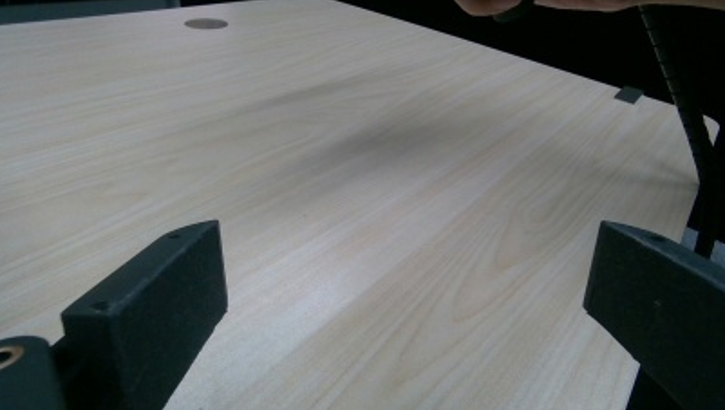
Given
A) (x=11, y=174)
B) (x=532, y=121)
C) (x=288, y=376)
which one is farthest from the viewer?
(x=532, y=121)

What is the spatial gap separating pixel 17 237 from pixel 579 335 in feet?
0.855

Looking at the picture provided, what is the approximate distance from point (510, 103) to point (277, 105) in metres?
0.211

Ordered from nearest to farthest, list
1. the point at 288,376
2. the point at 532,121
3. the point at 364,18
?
the point at 288,376, the point at 532,121, the point at 364,18

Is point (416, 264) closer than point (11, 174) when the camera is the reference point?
Yes

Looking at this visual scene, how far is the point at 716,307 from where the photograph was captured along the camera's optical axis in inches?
2.46

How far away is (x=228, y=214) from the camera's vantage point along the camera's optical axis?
0.212 metres

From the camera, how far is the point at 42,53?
366mm

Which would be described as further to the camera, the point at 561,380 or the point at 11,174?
the point at 11,174

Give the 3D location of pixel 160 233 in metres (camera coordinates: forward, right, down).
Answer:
(0.196, -0.100, 0.014)

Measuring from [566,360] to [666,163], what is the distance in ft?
0.741

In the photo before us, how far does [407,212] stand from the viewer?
0.226m

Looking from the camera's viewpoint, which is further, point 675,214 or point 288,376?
point 675,214

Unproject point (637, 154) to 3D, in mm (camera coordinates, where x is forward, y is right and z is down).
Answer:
(302, 216, -40)

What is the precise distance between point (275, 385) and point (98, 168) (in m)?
0.179

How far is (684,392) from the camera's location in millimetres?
67

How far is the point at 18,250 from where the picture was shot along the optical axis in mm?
181

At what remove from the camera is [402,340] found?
15.9 cm

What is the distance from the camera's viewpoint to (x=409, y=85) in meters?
0.377

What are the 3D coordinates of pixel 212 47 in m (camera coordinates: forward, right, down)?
(0.416, -0.158, -0.165)

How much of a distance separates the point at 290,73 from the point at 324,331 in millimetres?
286

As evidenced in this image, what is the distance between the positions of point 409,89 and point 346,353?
0.278 meters

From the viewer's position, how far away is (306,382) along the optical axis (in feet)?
0.468
